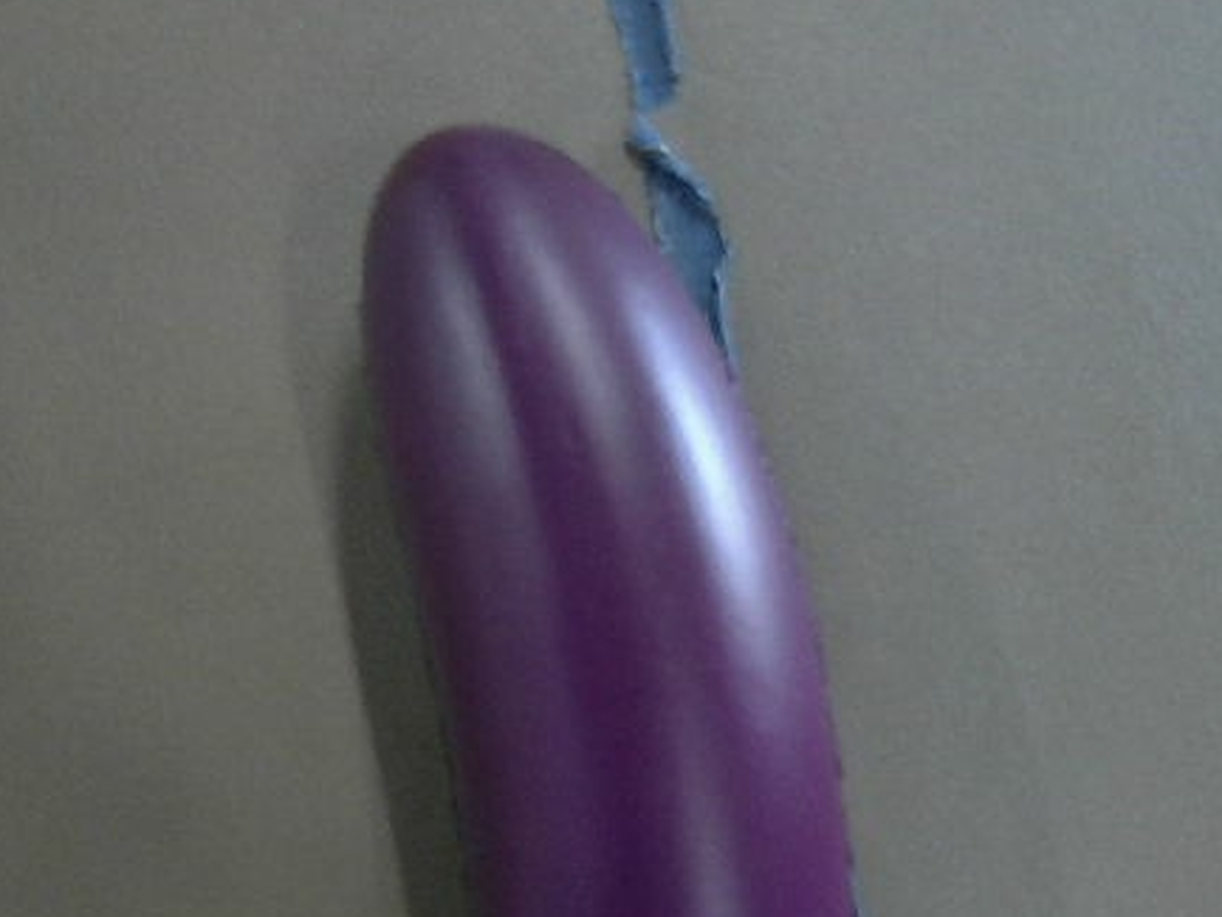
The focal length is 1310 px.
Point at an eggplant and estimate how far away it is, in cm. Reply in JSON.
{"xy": [591, 514], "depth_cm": 13.7}
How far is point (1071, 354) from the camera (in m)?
0.178
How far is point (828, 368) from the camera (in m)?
0.175
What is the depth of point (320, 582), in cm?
16.9
